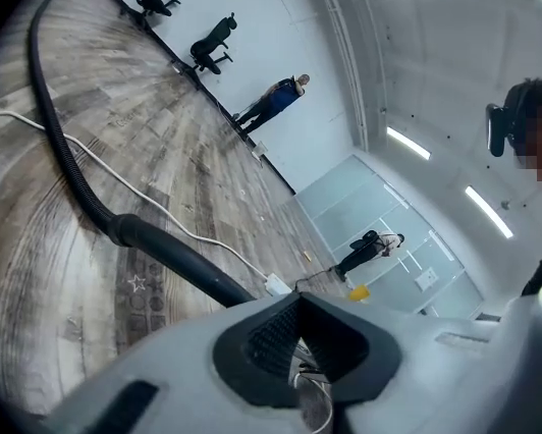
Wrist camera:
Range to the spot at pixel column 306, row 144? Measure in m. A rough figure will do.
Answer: 3.9m
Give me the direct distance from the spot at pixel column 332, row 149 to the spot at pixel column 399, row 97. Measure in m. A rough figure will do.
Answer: 2.4m
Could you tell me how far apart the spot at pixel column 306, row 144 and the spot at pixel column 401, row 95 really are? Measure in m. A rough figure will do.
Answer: 2.8m
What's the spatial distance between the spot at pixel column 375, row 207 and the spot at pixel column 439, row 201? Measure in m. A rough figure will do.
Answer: 1.7m
